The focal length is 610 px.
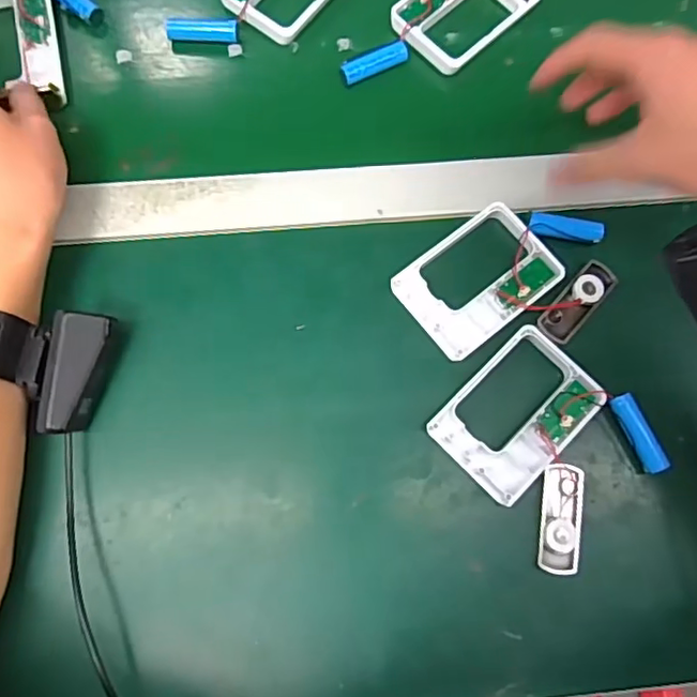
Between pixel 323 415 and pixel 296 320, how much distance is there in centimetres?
6.3

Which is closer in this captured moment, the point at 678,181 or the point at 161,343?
the point at 678,181

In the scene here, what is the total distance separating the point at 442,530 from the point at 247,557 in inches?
4.59

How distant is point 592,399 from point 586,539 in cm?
8.3

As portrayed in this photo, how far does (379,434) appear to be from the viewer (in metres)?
0.38

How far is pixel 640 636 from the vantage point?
0.35 meters

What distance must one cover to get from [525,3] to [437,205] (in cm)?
17.9

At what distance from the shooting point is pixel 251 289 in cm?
39.0

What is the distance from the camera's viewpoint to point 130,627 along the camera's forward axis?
344 millimetres

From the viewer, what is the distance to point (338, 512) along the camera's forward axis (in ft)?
1.20

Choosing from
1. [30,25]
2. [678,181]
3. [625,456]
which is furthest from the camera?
[30,25]

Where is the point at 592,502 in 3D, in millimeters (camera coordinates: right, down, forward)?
(149, 94, 373)

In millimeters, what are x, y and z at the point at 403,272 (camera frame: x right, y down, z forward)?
(35, -49, 388)

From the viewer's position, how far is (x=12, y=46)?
0.43 m

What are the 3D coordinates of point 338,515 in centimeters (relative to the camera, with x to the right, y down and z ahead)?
(-0.6, 10.0, 36.6)

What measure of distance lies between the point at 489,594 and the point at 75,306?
0.31 metres

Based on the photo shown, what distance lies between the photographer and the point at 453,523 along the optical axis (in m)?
0.37

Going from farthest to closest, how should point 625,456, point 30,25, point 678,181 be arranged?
1. point 30,25
2. point 625,456
3. point 678,181

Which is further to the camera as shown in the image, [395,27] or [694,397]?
[395,27]

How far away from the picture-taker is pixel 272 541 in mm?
359

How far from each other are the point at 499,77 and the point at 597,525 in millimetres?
326

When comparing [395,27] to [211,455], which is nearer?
[211,455]

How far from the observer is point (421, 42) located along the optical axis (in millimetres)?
436
